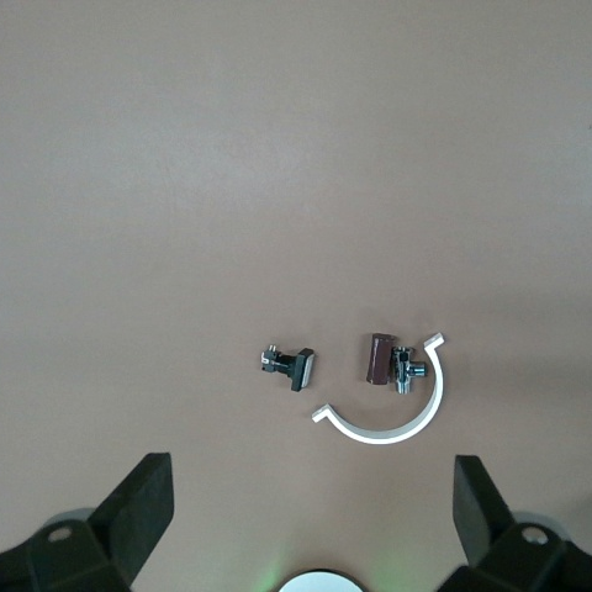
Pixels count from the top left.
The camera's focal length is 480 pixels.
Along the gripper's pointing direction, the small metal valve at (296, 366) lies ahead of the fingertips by 44 centimetres.
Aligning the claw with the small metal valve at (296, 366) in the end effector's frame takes 5 centimetres left and 6 centimetres down.
